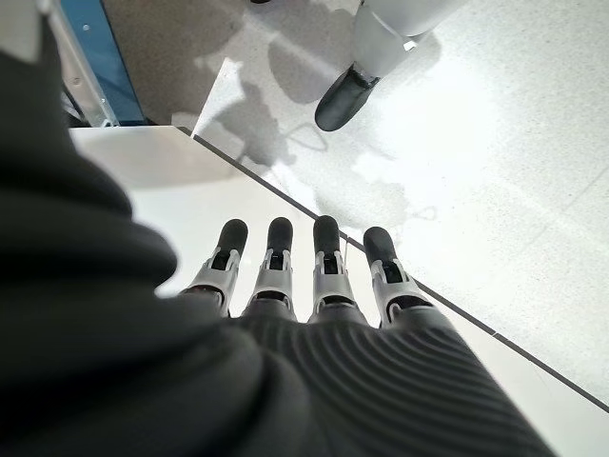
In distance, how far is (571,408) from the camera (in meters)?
0.44

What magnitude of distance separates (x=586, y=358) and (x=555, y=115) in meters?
0.52

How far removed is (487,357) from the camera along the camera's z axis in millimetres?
440

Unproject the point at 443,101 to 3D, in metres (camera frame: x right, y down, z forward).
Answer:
(0.290, -0.227, 0.498)

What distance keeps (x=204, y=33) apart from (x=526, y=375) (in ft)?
2.79

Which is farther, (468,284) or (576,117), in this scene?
(468,284)

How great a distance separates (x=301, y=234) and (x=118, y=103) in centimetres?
33.3

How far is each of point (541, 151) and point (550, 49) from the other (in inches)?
6.31

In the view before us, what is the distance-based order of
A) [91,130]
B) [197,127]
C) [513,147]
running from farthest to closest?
1. [197,127]
2. [513,147]
3. [91,130]

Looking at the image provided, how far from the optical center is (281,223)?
14.9 cm

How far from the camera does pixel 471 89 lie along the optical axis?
0.48 metres

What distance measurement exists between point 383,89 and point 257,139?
0.26 metres

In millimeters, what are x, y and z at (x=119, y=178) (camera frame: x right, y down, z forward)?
(-189, -61, 335)

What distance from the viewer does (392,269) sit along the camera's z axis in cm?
10.0

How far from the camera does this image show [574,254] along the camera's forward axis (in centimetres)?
52.4

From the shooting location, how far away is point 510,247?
55.2 cm

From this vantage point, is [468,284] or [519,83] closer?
[519,83]

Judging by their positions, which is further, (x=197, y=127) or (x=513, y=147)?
(x=197, y=127)

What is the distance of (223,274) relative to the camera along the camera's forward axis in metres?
0.10

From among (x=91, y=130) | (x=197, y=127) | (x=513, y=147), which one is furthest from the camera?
(x=197, y=127)

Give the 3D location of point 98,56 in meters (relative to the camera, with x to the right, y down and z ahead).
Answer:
(-0.216, -0.208, 0.338)

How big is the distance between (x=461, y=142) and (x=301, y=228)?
335mm

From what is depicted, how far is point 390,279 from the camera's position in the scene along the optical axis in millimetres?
96
